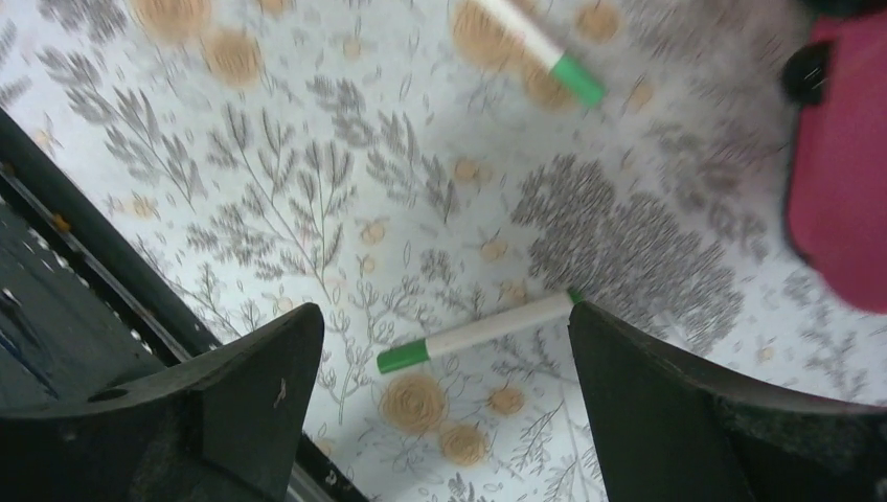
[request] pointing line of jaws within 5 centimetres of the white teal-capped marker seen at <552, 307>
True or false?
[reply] False.
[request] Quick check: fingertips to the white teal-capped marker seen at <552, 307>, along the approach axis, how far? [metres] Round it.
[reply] Approx. 0.07 metres.
